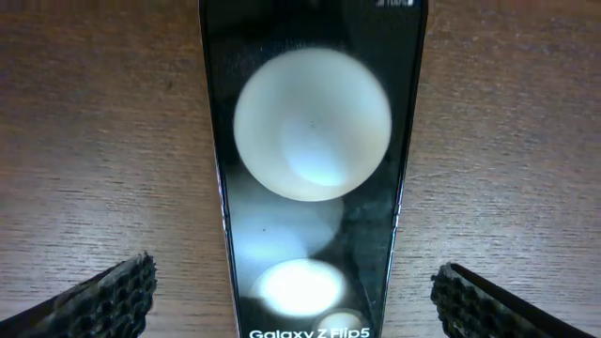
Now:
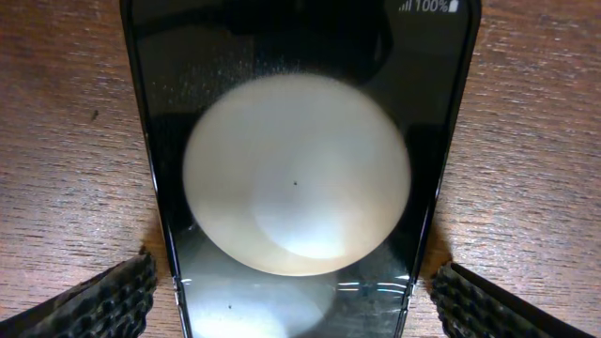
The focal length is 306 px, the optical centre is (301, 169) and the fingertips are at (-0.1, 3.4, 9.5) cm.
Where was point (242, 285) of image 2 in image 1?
[274, 211]
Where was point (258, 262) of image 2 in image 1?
[286, 191]
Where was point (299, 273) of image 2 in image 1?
[316, 198]
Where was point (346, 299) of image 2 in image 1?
[350, 221]
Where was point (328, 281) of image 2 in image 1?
[337, 206]
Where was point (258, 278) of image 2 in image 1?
[286, 205]
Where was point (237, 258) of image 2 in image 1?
[271, 189]
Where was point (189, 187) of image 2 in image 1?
[238, 134]
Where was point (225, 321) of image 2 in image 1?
[260, 243]
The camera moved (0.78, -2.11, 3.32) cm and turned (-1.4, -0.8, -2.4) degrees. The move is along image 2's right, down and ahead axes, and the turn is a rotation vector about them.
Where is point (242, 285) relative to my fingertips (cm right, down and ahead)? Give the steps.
Same point in image 1: (274, 211)
Lens distortion: small
Without the rotation = (274, 211) rotated by (1.4, 0.8, 2.4) degrees = (277, 202)
Disparity in y = 202 − 285 = -83 px
Pixels from centre = 202 − 169 = 33 px
Depth = (focal length × move down − pixels from centre × move ahead) ÷ disparity = (306 × (-2.11) − 33 × 3.32) ÷ (-83) = (-645.66 − 109.56) ÷ (-83) = -755.22 ÷ (-83) = 9.1 cm
Right of the camera = (x − centre x) × depth ÷ focal length = (242 − 301) × 9.1 ÷ 306 = -1.8 cm
Down from the camera = (y − centre y) × depth ÷ focal length = (285 − 169) × 9.1 ÷ 306 = 3.4 cm
From the fingertips = (right, down, depth) − fingertips = (-1.8, 3.4, 9.1) − (-0.1, 3.4, 9.5) = (-1.7, 0.0, -0.4) cm
If I closed now, would that point be between the fingertips? yes
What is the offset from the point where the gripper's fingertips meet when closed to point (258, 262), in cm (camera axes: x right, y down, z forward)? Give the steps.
Same point in image 1: (286, 191)
Lens distortion: small
Without the rotation = (286, 191) rotated by (1.4, 0.8, 2.4) degrees = (290, 183)
Disparity in y = 183 − 262 = -79 px
Pixels from centre = 183 − 169 = 14 px
Depth = (focal length × move down − pixels from centre × move ahead) ÷ disparity = (306 × (-2.11) − 14 × 3.32) ÷ (-79) = (-645.66 − 46.48) ÷ (-79) = -692.14 ÷ (-79) = 8.8 cm
Right of the camera = (x − centre x) × depth ÷ focal length = (258 − 301) × 8.8 ÷ 306 = -1.2 cm
Down from the camera = (y − centre y) × depth ÷ focal length = (262 − 169) × 8.8 ÷ 306 = 2.7 cm
From the fingertips = (right, down, depth) − fingertips = (-1.2, 2.7, 8.8) − (-0.1, 3.4, 9.5) = (-1.1, -0.7, -0.7) cm
If I closed now, would that point be between the fingertips? yes
